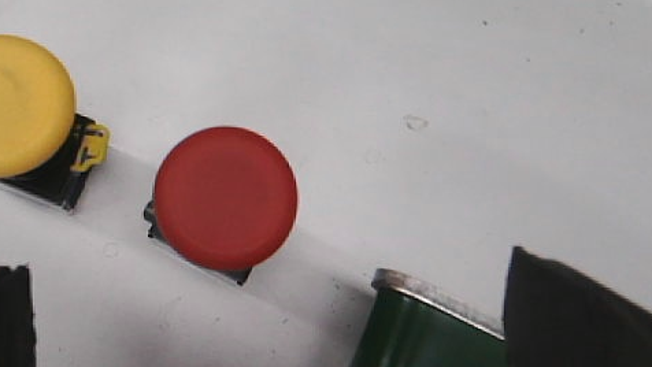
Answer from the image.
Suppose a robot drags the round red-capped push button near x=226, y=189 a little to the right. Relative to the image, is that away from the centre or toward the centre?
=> toward the centre
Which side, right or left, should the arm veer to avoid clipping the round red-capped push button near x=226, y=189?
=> right
